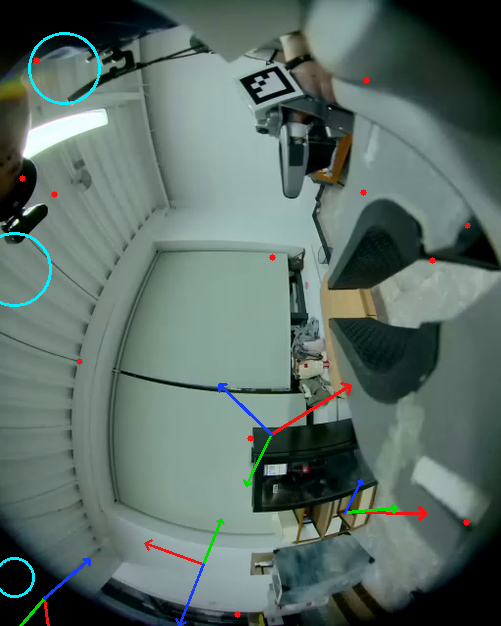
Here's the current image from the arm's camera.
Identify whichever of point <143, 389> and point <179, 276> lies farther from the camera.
point <179, 276>

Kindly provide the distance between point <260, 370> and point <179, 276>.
~1.53 metres

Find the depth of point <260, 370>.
~1.38 metres

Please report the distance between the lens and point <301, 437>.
~0.69 metres

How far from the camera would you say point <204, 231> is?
~1.91 metres

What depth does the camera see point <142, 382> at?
~1.21 metres

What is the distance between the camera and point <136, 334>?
~1.45 metres

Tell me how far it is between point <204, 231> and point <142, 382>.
~2.05 metres

